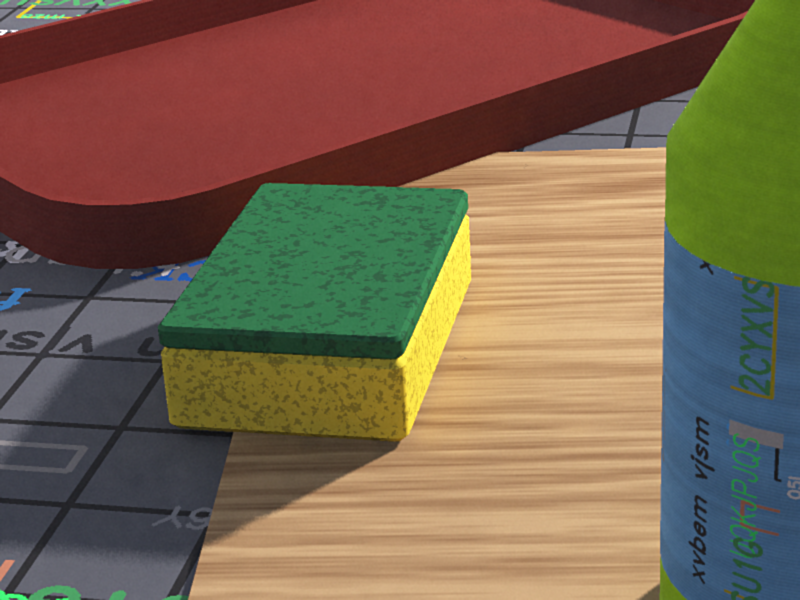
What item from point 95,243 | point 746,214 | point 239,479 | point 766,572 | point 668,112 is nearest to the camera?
point 746,214

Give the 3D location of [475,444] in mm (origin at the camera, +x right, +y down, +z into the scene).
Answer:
(18, 34, 418)

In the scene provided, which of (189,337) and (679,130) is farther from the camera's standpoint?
(189,337)

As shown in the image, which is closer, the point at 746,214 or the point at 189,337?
the point at 746,214

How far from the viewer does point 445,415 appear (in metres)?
0.431

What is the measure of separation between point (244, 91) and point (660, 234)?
19.9 cm

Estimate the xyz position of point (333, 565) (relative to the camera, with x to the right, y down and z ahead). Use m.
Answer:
(-0.014, 0.057, 0.376)

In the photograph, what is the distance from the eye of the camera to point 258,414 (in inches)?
16.67

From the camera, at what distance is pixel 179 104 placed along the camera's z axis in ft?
2.123

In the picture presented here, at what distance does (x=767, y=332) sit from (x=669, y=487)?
0.048 metres

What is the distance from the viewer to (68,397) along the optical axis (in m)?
0.453

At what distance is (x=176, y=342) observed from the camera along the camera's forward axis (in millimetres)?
419

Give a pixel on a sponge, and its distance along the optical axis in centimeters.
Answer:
(319, 313), 42.1 centimeters

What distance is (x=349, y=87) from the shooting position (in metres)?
0.655

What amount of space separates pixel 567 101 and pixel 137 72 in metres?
0.179

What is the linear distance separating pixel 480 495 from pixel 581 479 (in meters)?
0.024

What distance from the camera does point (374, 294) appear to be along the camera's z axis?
1.407ft

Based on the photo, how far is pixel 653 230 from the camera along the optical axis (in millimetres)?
526
